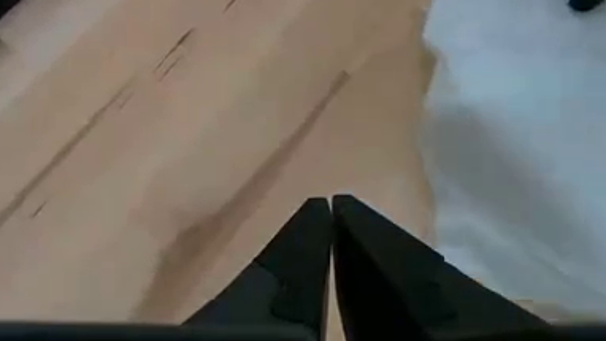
- depth reading for point (338, 48): 9.4 in.
- distance camera to point (161, 205): 8.8 in.
- range point (108, 251) to point (16, 127): 3.4 in.
- point (108, 251) camera depth: 8.6 in.
- point (143, 314) depth estimate: 8.2 in.
